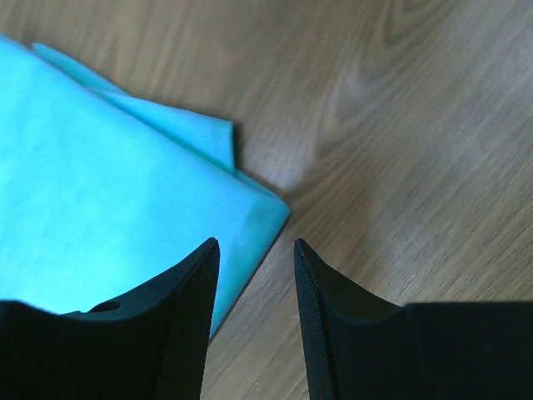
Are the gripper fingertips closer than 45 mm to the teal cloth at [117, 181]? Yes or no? No.
